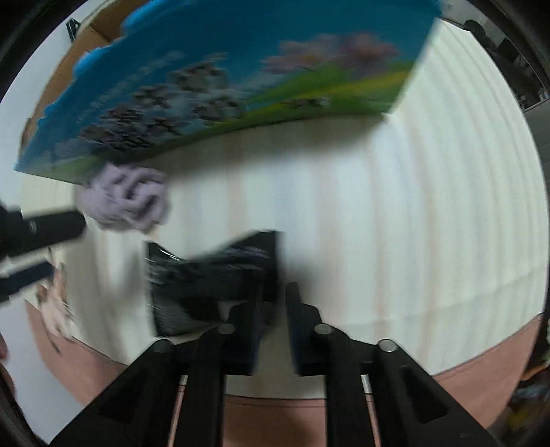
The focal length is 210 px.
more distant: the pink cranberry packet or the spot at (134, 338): not in the image
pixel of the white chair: not in frame
